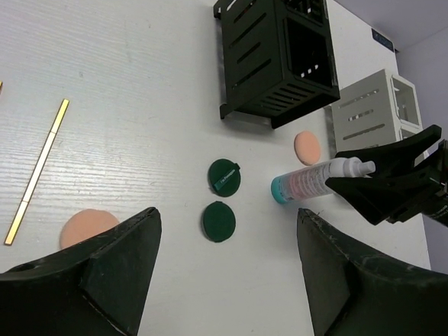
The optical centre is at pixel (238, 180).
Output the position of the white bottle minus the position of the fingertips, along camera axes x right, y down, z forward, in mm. [99, -13, 263]
